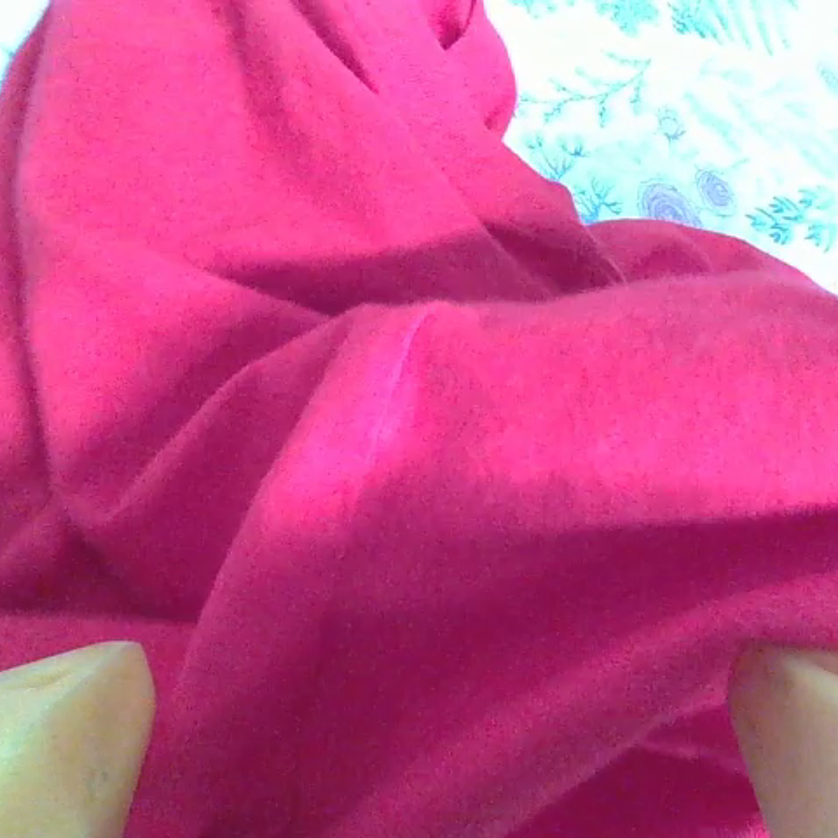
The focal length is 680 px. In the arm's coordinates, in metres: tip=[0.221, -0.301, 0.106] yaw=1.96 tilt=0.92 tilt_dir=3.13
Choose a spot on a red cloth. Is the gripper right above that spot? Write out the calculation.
Red cloth: pixel (442, 479)
Where the gripper would land: (429, 669)
Offset right in the picture ≈ -0.004 m
Offset up in the picture ≈ 0.023 m
Picture right, in the arm's axes = (cos(yaw), sin(yaw)) = (cos(1.96), sin(1.96)) = (-0.379, 0.925)
Picture up, in the arm's axes = (-sin(yaw), cos(yaw)) = (-0.925, -0.379)
Move = offset right · picture right + offset up · picture up = -0.004 · (-0.379, 0.925) + 0.023 · (-0.925, -0.379) = (-0.020, -0.012) m
Target = tip + move = (0.221, -0.301) + (-0.020, -0.012) = (0.201, -0.313) m
Distance to move = √((-0.020)² + (-0.012)²) = 0.023 m
Lined up (within 0.02 m)? 0.023 ≥ 0.02, so no
